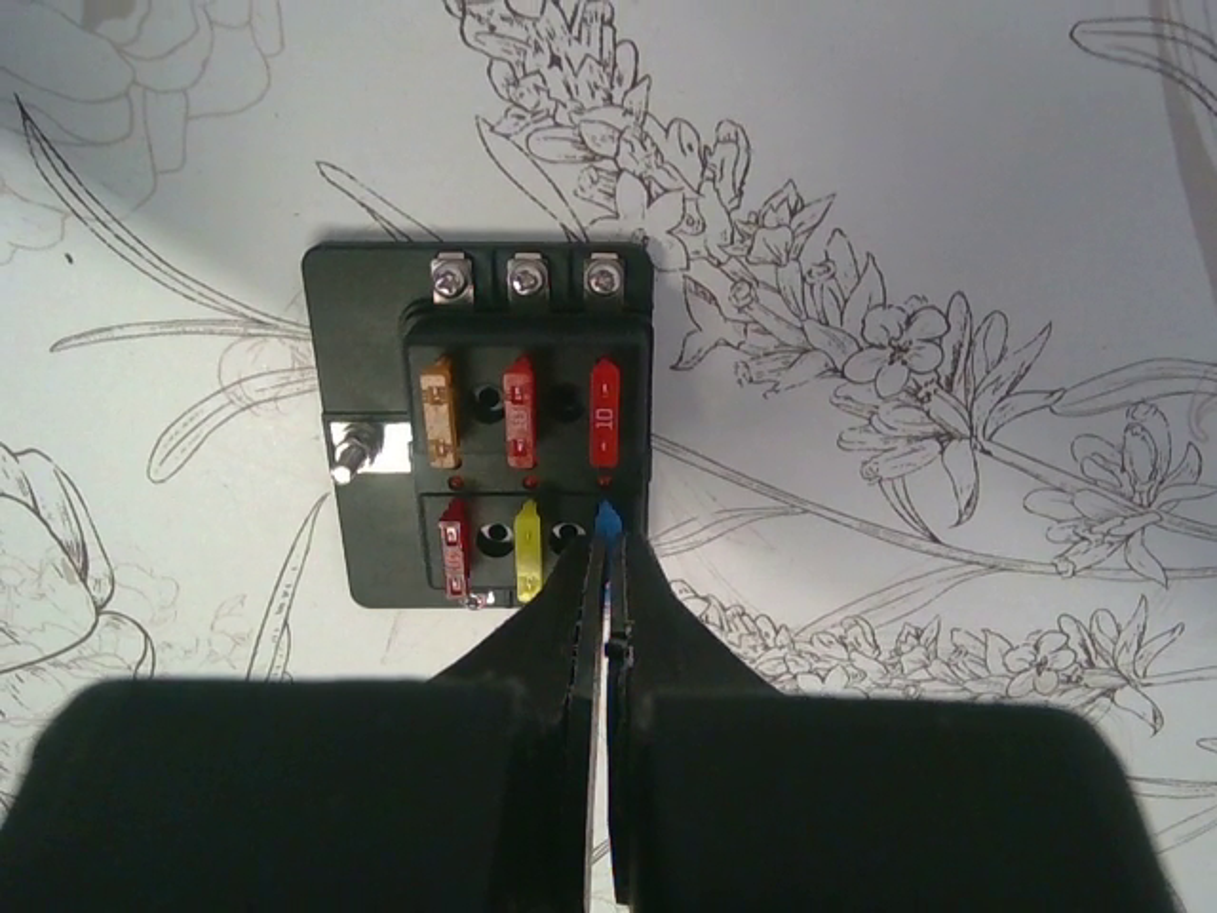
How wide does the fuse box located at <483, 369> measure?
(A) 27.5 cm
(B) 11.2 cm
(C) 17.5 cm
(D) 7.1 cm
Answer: D
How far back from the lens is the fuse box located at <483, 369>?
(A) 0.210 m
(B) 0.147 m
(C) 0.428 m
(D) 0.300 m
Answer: B
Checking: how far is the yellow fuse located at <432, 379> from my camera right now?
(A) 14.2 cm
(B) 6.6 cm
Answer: A
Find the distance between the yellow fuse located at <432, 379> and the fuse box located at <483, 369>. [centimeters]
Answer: 1.0 cm.
